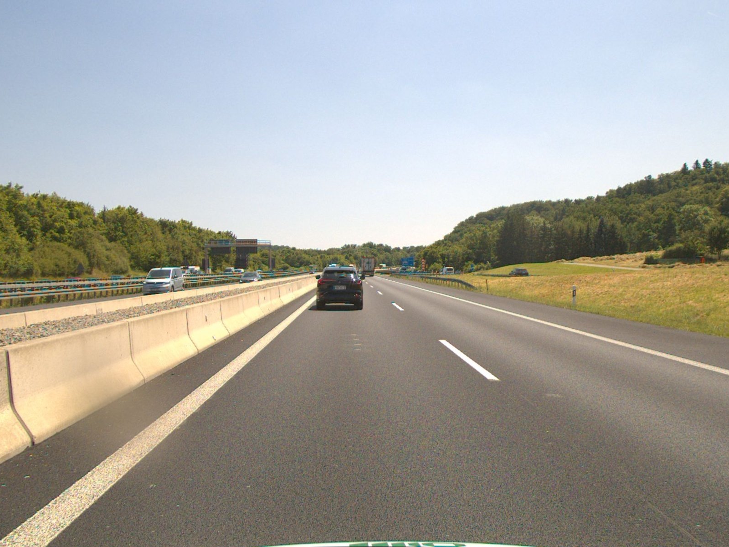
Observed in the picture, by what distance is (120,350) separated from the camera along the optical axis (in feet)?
30.3

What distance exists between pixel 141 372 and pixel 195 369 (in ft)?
5.36

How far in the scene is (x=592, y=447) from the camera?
6.38 m

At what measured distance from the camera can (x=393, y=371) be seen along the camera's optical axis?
11068 millimetres

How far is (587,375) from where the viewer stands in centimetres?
1072

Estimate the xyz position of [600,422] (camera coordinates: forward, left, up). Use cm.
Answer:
(749, -241, -144)

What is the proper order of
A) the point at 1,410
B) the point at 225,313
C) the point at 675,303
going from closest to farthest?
the point at 1,410, the point at 225,313, the point at 675,303

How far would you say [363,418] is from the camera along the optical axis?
773 cm

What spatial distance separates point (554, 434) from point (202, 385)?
187 inches

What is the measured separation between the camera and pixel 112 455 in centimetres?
601

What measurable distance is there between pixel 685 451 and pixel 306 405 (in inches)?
158

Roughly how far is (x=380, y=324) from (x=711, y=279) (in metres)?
20.1

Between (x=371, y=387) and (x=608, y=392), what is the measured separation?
301 cm

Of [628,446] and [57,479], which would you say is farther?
[628,446]

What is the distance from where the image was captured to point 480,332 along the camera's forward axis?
18135 millimetres

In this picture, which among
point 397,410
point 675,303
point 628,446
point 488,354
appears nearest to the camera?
point 628,446

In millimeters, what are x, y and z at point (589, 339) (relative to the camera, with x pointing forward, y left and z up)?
(16484, -5056, -1418)

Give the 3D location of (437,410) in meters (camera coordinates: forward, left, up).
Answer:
(8.15, -0.81, -1.44)

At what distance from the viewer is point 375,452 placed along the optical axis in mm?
6305

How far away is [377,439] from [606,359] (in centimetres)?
732

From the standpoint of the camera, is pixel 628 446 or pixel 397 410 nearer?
pixel 628 446

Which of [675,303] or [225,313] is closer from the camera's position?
[225,313]

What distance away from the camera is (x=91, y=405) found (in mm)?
7729
